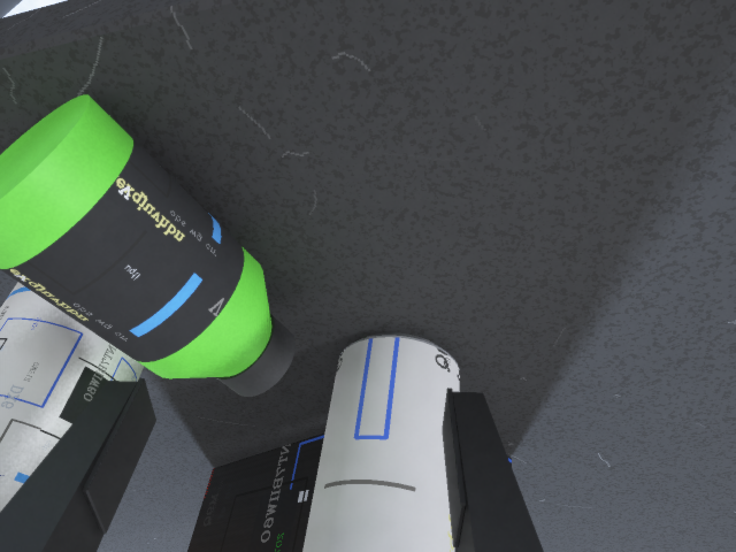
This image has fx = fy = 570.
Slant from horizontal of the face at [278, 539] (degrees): 90
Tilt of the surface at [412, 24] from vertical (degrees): 90
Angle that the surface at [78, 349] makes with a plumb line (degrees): 0
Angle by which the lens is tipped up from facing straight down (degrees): 50
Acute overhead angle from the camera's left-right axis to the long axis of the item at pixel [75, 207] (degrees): 59
